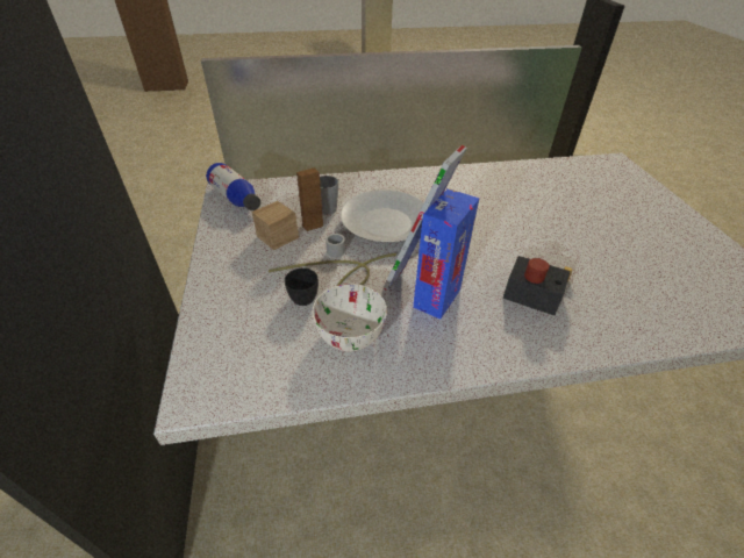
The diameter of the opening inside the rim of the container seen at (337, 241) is 2.6 cm.
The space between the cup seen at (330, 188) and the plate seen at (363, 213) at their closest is 1.7 cm.
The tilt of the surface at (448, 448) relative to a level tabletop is 0 degrees.
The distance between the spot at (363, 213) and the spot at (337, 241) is 10.7 cm.
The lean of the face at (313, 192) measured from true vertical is 0 degrees.
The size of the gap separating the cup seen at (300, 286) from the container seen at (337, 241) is 8.1 cm.
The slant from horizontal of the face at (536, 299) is 90 degrees.
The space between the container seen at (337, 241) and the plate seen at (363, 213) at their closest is 2.1 cm.
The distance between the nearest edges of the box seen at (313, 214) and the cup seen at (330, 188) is 1.9 cm.
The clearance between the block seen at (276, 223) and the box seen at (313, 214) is 2.1 cm.
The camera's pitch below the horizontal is 42 degrees.
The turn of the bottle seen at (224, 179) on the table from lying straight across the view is 48 degrees.
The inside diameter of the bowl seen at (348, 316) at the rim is 9.6 cm.
